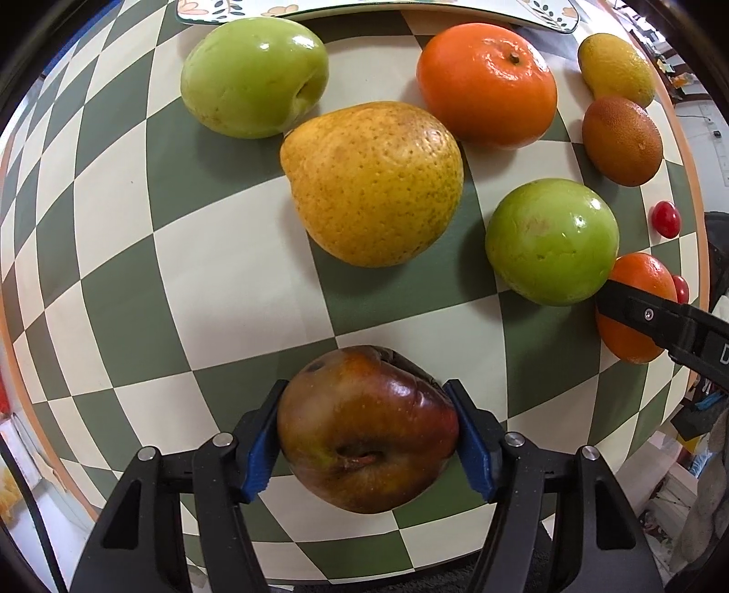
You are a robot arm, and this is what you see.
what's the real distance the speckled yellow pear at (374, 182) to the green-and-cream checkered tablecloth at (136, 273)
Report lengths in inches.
Around 5.1 in

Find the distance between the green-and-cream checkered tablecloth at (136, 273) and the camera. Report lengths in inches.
Around 4.2 in

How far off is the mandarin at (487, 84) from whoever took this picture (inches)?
Around 2.3 in

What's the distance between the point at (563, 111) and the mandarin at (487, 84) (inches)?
Around 3.8 in

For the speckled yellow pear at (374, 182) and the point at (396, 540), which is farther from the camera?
The point at (396, 540)

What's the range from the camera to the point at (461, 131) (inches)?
Around 3.1 in

